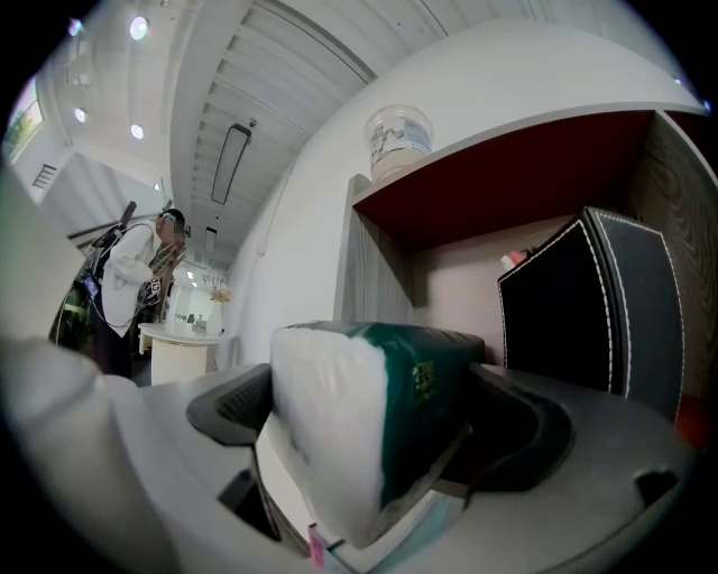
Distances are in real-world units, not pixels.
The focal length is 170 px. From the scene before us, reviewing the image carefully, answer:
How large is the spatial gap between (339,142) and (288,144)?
4.133ft

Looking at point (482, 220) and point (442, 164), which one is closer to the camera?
point (442, 164)

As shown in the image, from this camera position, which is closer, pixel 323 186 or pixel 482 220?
pixel 482 220

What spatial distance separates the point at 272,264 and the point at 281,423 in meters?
0.856

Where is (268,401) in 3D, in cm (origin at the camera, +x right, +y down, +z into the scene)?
(-6.7, 8.4, 10.0)

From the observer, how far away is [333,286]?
15.07 inches

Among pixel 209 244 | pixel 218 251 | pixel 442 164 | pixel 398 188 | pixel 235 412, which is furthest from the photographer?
pixel 218 251

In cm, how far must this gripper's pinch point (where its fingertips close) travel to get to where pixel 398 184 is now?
14.8

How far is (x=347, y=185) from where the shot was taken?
0.477 m

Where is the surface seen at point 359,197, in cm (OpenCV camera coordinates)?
(-0.2, -8.7, 15.5)

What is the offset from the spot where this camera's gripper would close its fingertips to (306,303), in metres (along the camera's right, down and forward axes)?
(-0.142, -0.007, 0.346)

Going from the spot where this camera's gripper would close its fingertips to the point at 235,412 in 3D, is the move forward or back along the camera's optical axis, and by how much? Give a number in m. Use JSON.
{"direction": "back", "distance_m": 0.037}

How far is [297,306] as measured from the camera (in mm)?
484

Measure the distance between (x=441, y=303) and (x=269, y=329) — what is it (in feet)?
2.110

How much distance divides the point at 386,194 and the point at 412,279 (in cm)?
12.3

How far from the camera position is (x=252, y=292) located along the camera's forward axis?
1.015 metres

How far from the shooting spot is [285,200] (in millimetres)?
1050

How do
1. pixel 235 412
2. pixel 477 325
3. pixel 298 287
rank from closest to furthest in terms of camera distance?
pixel 235 412, pixel 477 325, pixel 298 287

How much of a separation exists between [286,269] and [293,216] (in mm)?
313

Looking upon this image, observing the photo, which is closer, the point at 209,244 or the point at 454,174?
the point at 454,174

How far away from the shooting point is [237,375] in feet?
0.283

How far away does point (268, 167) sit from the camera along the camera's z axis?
5.449 ft

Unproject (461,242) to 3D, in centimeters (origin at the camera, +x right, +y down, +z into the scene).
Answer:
(12.8, -5.6, 19.5)

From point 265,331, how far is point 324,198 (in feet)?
1.913

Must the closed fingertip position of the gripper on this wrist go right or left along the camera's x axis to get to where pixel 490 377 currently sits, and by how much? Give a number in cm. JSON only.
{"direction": "right", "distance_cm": 9.2}

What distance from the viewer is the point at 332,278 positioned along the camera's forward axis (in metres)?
0.392

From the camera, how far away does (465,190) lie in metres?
0.124
